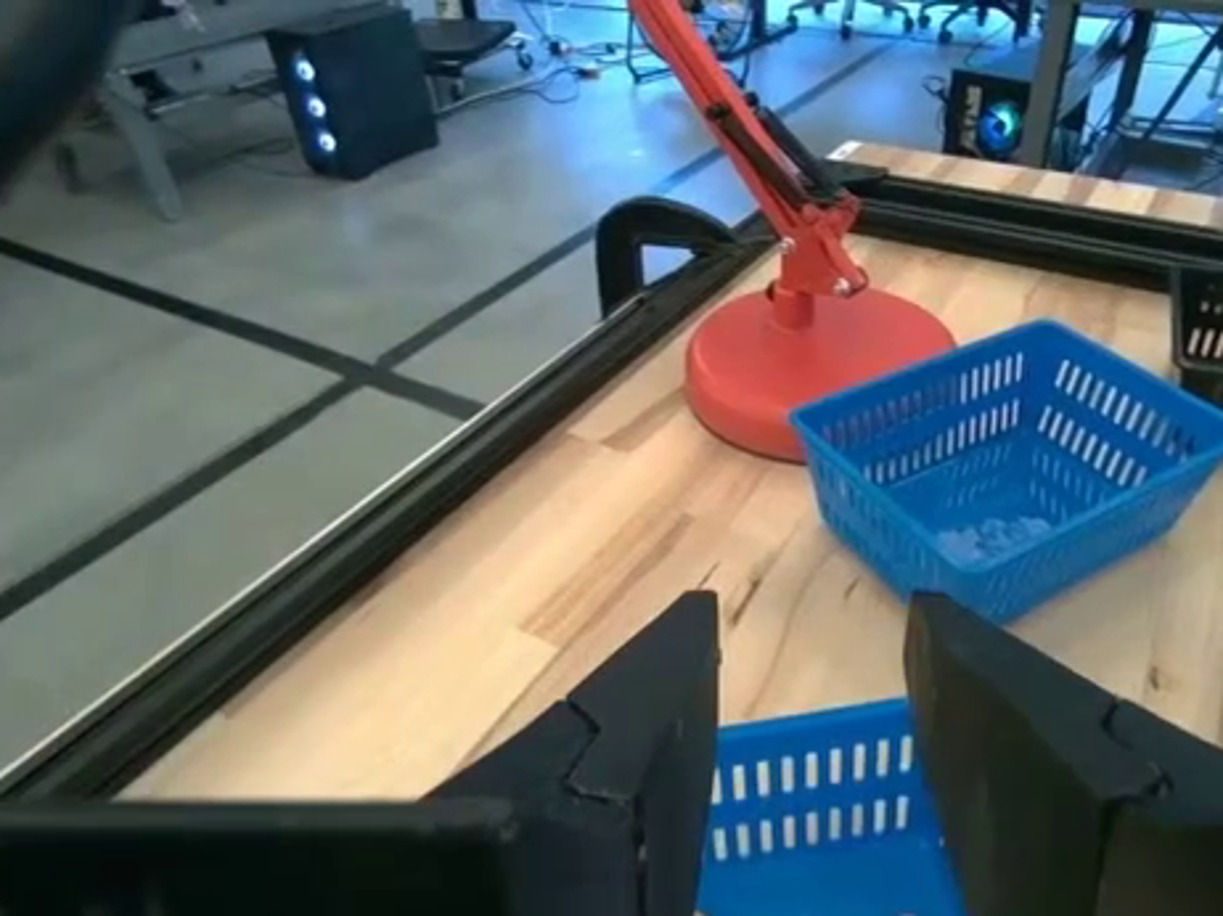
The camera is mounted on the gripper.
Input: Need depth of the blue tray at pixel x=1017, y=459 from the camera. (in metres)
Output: The depth is 0.413 m.
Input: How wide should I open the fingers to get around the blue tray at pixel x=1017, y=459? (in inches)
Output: The blue tray at pixel x=1017, y=459: about 6.2 in.
